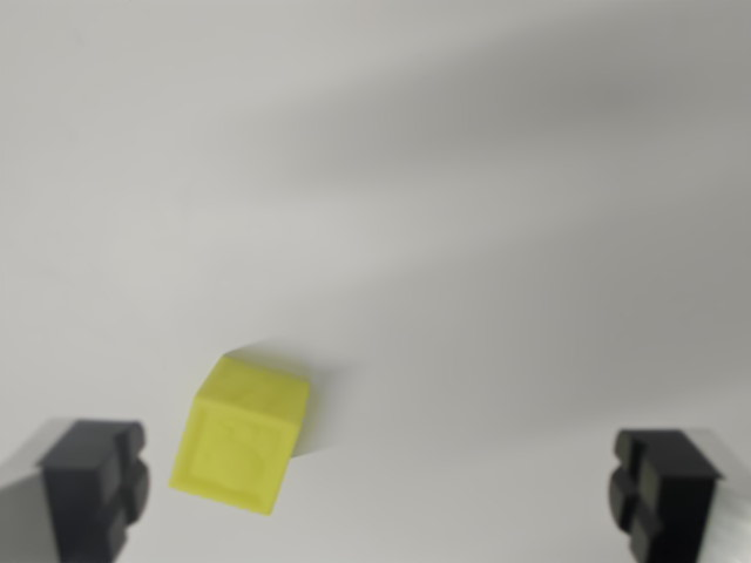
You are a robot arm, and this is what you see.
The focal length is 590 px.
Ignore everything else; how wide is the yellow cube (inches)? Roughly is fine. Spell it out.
Two inches.
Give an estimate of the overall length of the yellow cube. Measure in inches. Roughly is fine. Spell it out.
Three inches.
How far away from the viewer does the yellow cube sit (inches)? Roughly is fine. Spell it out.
Twelve inches.
